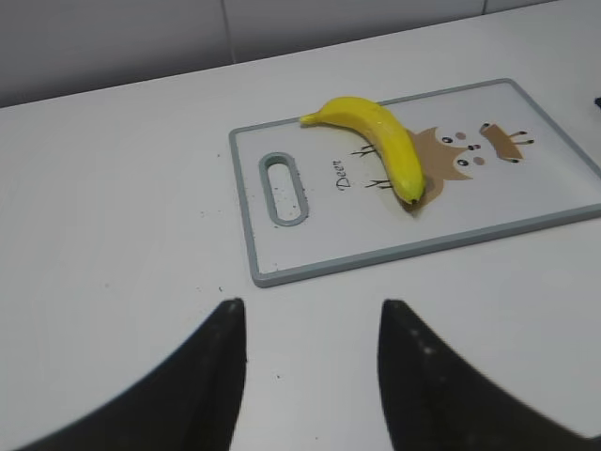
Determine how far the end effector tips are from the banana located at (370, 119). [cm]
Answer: 40.7 cm
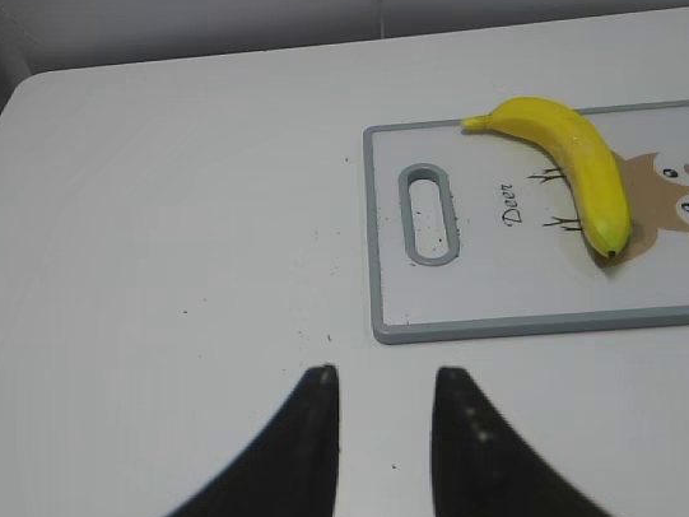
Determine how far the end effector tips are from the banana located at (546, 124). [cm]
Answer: 41.9 cm
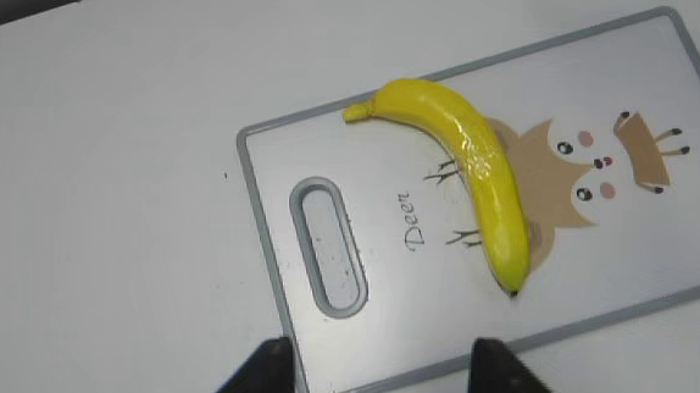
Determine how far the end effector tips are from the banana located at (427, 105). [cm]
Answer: 33.5 cm
